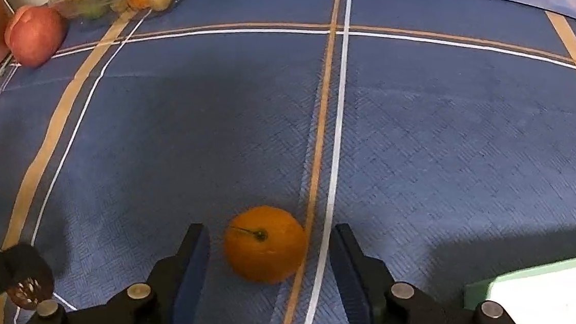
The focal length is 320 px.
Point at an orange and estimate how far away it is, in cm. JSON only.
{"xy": [263, 243], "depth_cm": 12.5}
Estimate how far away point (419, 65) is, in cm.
17.6
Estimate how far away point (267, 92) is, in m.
0.192
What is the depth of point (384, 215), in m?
0.142
